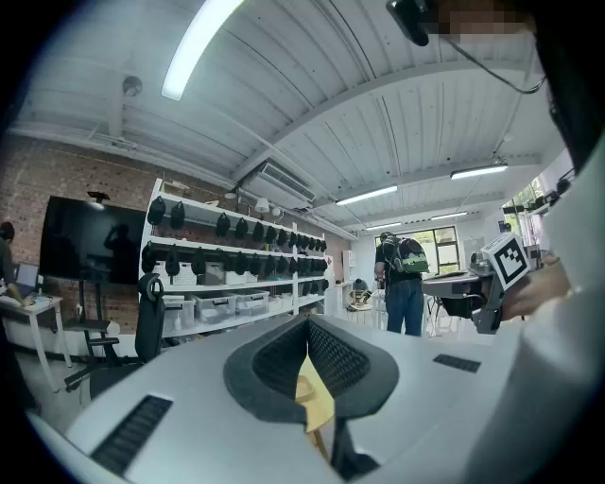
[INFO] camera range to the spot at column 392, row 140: 1.61m
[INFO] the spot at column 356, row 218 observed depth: 4.54m
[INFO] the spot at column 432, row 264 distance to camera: 4.53m
